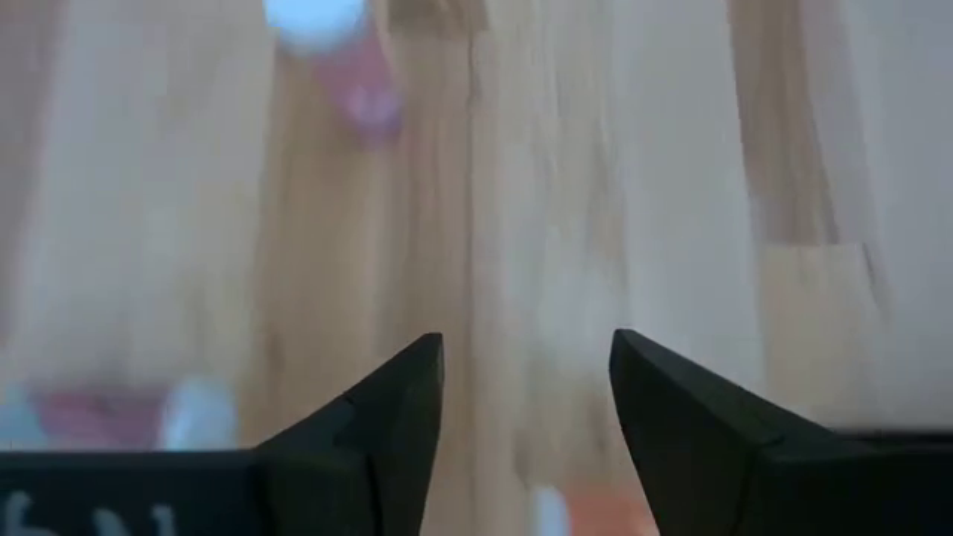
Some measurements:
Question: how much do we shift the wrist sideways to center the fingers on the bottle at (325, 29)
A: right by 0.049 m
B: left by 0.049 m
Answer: B

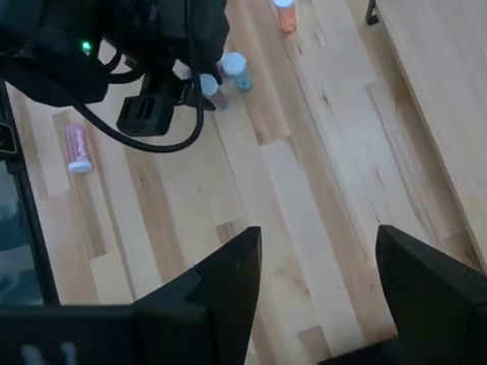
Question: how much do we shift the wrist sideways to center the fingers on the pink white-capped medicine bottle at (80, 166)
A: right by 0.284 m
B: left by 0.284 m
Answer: B

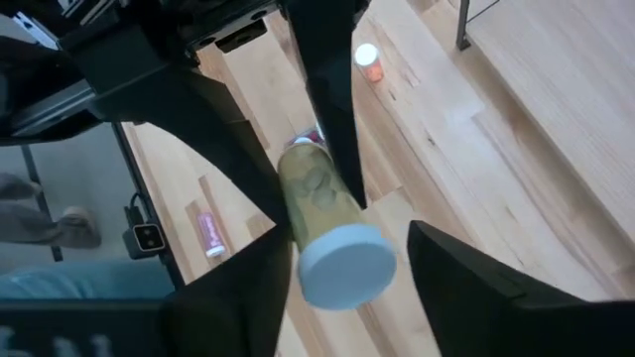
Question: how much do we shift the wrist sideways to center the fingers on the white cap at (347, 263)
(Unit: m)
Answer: left by 0.003 m

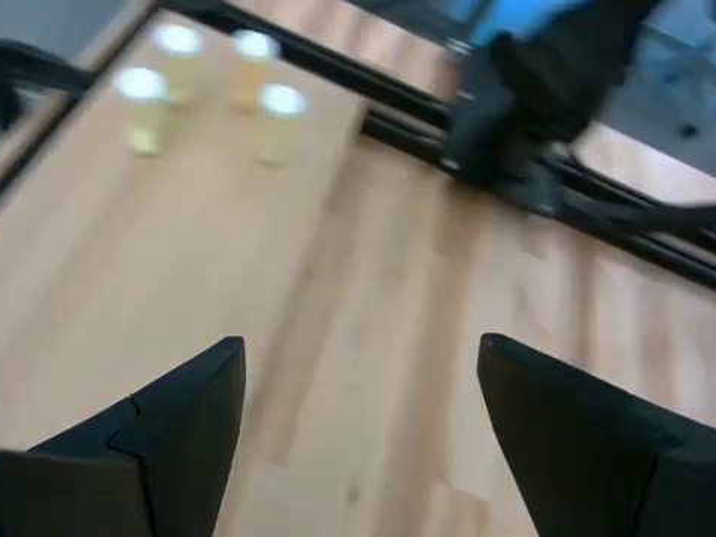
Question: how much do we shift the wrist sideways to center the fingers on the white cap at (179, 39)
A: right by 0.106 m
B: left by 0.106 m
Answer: B

